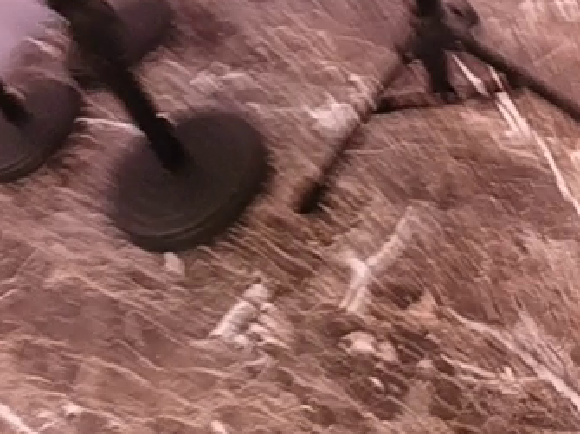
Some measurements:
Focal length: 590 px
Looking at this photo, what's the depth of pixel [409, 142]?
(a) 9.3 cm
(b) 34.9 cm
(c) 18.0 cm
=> (b) 34.9 cm
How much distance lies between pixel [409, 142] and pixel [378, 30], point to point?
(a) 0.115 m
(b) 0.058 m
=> (a) 0.115 m
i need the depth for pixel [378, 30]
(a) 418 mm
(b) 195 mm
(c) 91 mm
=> (a) 418 mm
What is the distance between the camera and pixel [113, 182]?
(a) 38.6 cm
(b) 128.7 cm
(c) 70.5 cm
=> (a) 38.6 cm
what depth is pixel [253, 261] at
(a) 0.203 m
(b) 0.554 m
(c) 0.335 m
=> (c) 0.335 m
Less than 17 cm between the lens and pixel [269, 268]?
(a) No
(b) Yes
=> (a) No
